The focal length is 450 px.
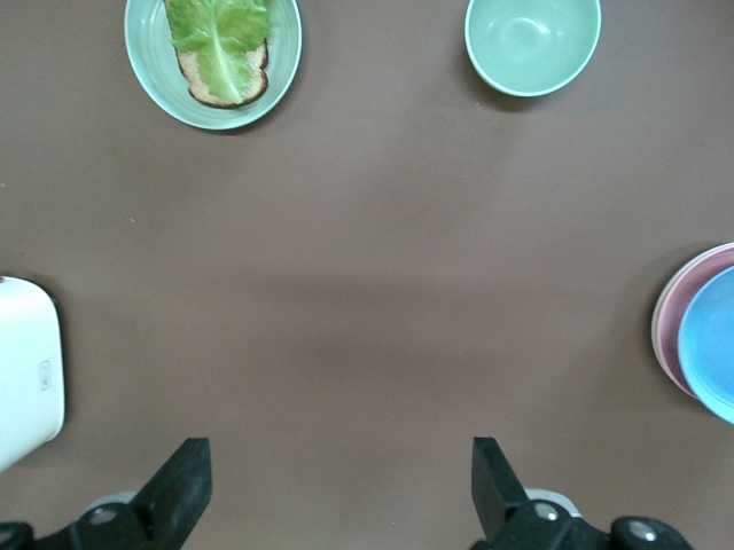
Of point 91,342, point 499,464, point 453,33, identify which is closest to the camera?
point 499,464

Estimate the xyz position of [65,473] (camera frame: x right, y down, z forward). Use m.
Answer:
(-0.444, 0.283, 0.643)

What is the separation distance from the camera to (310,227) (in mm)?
549

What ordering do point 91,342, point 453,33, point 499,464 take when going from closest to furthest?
point 499,464, point 453,33, point 91,342

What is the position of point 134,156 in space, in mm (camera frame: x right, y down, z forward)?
(-291, -153, 545)

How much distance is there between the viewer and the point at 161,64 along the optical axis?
0.516 metres

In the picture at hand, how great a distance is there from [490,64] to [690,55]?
222 millimetres

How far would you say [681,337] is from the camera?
480 mm

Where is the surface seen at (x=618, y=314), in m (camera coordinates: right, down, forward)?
(0.309, 0.043, 0.550)

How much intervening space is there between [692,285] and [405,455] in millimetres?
413

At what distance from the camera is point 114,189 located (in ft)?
1.819

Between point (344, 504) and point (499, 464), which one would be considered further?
point (344, 504)

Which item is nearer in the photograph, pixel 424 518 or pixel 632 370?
pixel 632 370

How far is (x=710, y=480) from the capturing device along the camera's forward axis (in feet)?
1.927

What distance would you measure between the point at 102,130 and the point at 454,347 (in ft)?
1.689

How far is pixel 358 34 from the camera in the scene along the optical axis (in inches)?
19.82

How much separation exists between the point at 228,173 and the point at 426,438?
0.428 m

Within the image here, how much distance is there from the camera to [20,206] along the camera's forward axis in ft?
1.856

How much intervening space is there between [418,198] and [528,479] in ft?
1.337

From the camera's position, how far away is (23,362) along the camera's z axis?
1.734 feet

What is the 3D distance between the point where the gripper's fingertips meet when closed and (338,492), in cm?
51.6

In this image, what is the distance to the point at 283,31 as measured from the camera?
1.649 ft

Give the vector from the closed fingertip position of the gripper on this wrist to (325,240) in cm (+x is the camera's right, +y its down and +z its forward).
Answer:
(-4.6, -11.2, 38.7)

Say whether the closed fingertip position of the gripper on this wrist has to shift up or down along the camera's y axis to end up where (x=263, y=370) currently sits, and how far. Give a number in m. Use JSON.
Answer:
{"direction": "down", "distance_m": 0.058}

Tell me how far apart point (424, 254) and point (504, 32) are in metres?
0.263

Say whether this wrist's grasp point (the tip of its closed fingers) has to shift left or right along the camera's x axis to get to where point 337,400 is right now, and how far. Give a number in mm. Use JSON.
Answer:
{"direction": "left", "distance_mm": 34}

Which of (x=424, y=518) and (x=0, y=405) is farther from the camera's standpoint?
(x=424, y=518)
